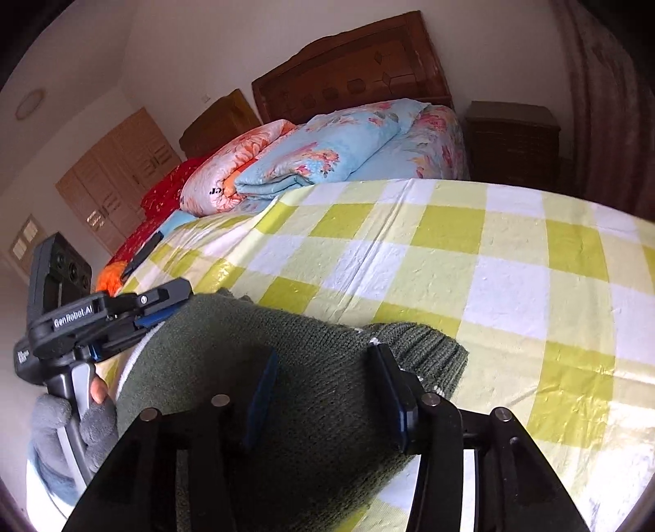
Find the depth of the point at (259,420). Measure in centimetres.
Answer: 7.4
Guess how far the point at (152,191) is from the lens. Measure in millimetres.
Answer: 1908
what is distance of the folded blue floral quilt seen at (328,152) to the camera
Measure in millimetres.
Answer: 688
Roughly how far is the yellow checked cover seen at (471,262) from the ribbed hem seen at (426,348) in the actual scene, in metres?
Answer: 0.080
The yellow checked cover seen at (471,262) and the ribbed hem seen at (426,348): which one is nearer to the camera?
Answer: ribbed hem
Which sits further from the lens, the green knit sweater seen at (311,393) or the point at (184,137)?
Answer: point at (184,137)
